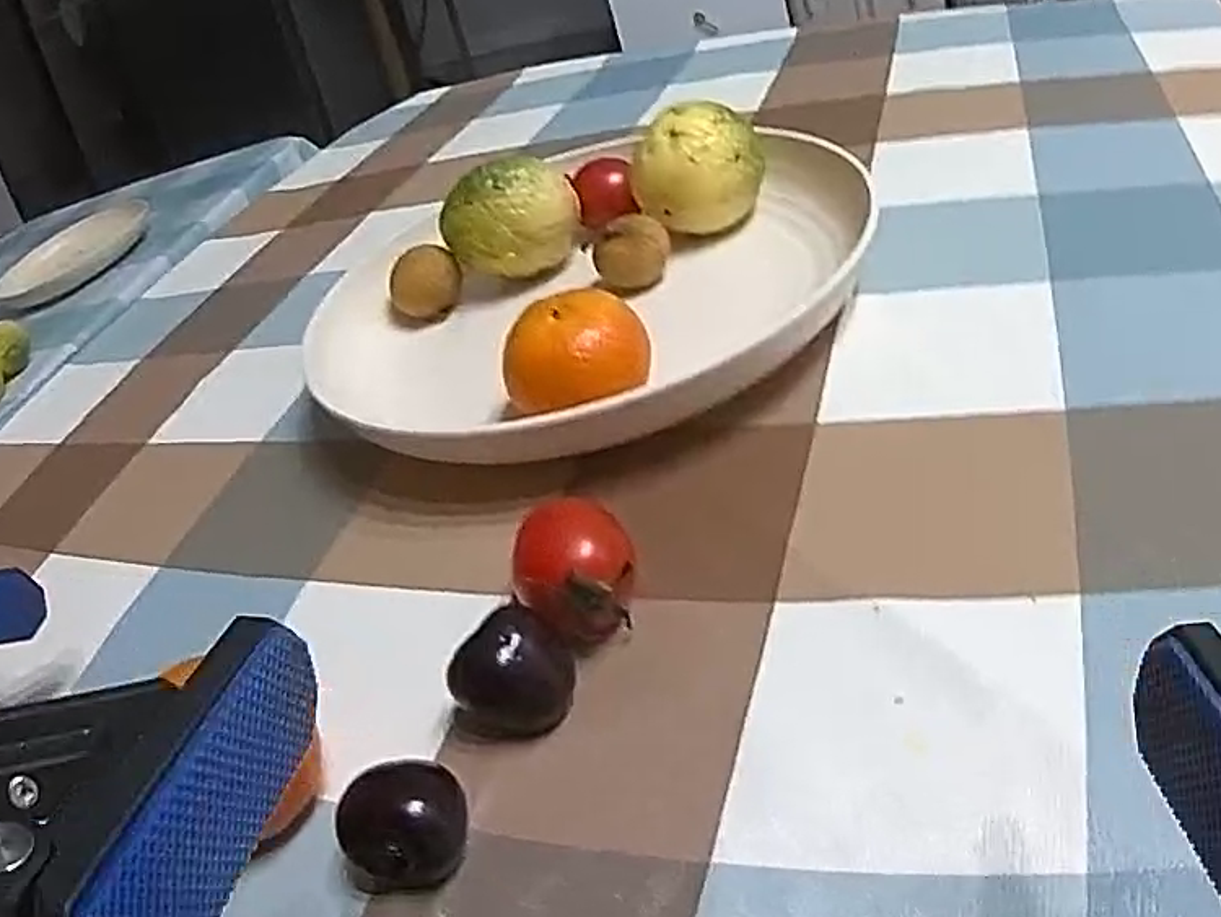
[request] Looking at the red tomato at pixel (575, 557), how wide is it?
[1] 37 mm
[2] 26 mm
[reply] 2
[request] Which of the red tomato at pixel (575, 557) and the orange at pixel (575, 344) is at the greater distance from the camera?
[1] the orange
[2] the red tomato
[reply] 1
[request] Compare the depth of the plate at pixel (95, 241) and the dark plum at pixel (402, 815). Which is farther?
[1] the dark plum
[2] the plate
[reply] 2
